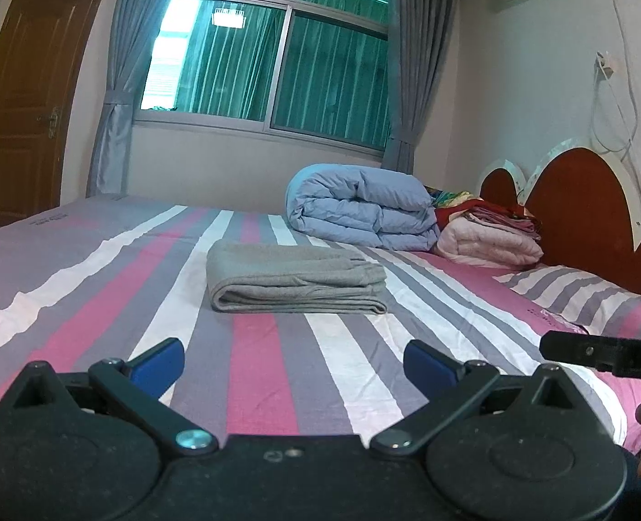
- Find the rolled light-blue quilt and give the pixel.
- (x=360, y=208)
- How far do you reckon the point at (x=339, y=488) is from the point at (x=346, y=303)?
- 18.9 in or so.
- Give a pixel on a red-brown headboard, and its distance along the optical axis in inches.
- (x=585, y=208), 41.6 in
